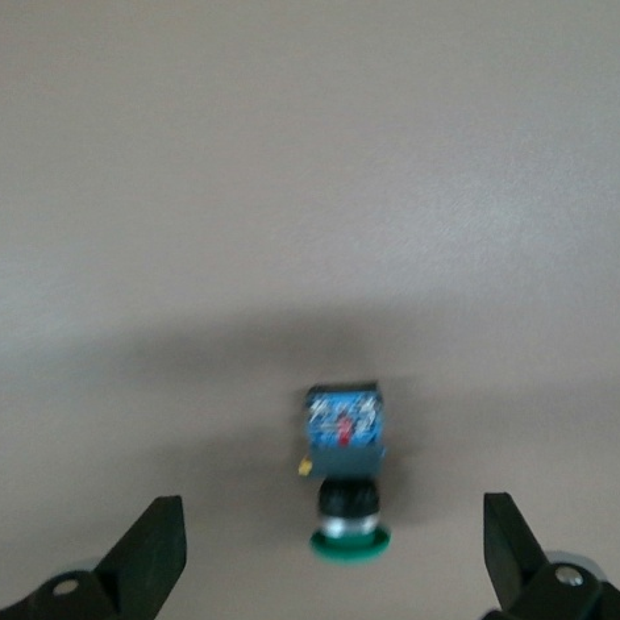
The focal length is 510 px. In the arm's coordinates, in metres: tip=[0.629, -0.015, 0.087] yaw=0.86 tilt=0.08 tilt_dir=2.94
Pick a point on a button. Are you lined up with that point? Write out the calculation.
Button: pixel (344, 475)
Where the gripper would land: (348, 444)
Offset right in the picture ~ -0.002 m
Offset up in the picture ~ -0.016 m
Picture right, in the arm's axes = (cos(yaw), sin(yaw)) = (cos(0.86), sin(0.86)) = (0.652, 0.758)
Picture up, in the arm's axes = (-sin(yaw), cos(yaw)) = (-0.758, 0.652)
Move = offset right * picture right + offset up * picture up = -0.002 * (0.652, 0.758) + (-0.016) * (-0.758, 0.652) = (0.011, -0.012) m
Target = tip + move = (0.629, -0.015) + (0.011, -0.012) = (0.640, -0.027) m
Length of the move = sqrt(0.011**2 + (-0.012)**2) = 0.016 m
Lined up (within 0.02 m)? 0.016 < 0.02, so yes
